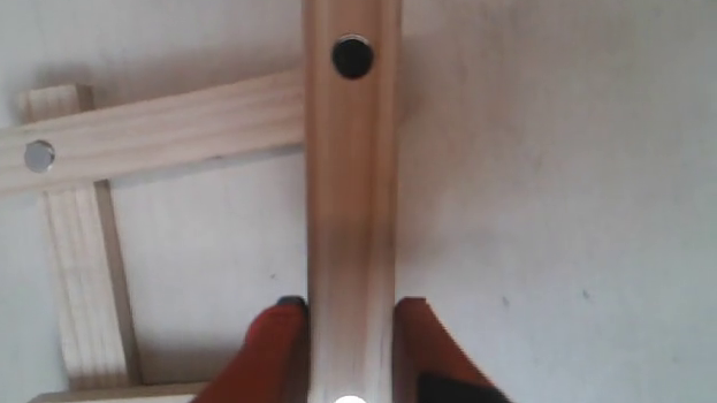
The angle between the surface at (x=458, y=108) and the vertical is 90°.
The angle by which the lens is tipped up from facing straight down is 14°.
